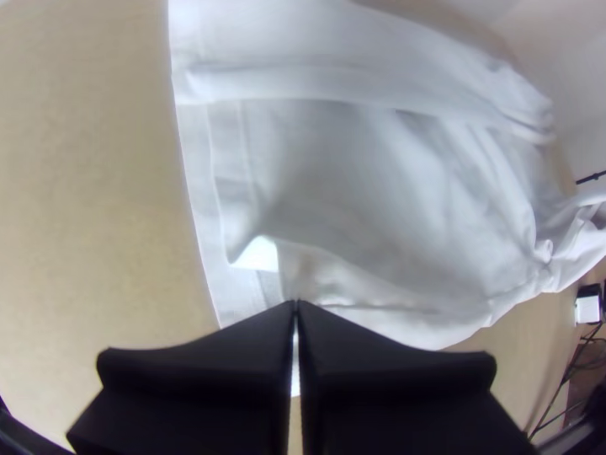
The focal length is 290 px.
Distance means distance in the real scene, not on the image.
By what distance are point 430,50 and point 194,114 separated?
27.4 cm

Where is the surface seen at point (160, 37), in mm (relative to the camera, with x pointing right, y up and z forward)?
(-110, 150, 171)

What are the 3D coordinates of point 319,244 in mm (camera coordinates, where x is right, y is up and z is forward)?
(10, -10, 176)

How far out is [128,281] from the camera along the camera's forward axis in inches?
5.27

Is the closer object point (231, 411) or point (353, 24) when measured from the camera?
point (231, 411)

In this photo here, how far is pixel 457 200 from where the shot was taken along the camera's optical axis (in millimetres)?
239

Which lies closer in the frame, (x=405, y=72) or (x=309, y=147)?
(x=309, y=147)

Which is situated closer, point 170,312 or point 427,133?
point 170,312

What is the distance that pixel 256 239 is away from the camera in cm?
16.4

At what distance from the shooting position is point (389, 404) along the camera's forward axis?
0.039 meters

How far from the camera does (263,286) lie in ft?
0.529

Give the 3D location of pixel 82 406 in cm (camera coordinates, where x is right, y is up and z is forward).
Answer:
(-12.4, -10.1, 10.4)

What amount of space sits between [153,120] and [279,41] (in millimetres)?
107

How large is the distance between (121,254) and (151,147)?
0.067m

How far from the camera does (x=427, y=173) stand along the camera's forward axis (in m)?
0.229

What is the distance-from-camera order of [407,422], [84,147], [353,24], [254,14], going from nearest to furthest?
[407,422] < [84,147] < [254,14] < [353,24]

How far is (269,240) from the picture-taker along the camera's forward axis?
0.167 m

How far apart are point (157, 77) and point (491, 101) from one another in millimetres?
387

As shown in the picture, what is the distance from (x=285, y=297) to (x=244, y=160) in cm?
8.6

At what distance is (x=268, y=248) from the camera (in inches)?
6.51

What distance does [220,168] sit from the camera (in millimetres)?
166

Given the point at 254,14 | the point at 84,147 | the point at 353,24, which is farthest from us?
the point at 353,24

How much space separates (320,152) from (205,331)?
0.445 ft
